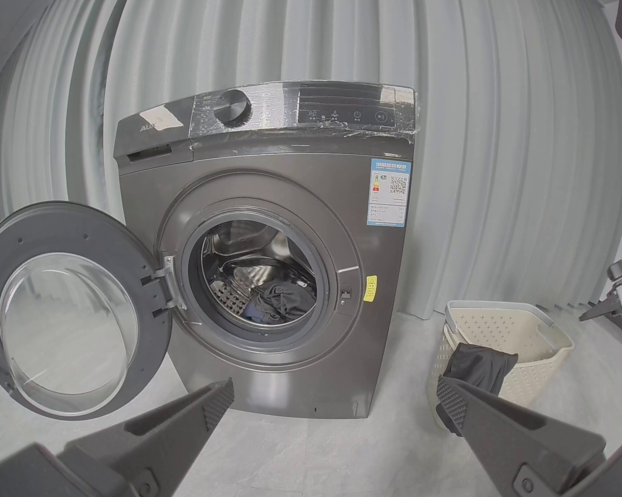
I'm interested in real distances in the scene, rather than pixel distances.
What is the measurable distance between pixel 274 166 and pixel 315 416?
0.68m

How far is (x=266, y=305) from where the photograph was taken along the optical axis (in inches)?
24.07

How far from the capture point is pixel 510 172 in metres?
0.79

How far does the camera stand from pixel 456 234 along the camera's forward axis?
3.096ft

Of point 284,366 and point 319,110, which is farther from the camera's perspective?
point 284,366

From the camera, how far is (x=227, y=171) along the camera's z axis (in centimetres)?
37.1

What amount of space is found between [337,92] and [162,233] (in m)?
0.43

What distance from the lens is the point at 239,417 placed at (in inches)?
22.37

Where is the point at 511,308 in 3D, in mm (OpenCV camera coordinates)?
(686, 193, 545)

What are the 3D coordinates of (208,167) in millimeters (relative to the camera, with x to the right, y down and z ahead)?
(-183, -147, 366)

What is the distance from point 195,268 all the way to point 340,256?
341 millimetres

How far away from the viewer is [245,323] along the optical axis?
0.55 meters

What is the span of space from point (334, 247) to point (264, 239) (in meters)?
0.37

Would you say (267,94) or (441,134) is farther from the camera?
(441,134)

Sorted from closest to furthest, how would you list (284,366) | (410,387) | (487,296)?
1. (284,366)
2. (410,387)
3. (487,296)

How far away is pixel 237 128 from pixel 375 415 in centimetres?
84.1

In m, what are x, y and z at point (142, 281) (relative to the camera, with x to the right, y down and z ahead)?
(-0.353, 0.060, 0.392)

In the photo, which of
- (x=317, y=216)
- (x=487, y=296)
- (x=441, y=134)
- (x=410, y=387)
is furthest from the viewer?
(x=487, y=296)

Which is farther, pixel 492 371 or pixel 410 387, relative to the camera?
pixel 410 387

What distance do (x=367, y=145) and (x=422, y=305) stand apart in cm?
98.1

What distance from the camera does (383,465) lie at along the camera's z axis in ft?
1.31

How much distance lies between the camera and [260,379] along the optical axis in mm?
516

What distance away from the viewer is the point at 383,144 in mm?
325
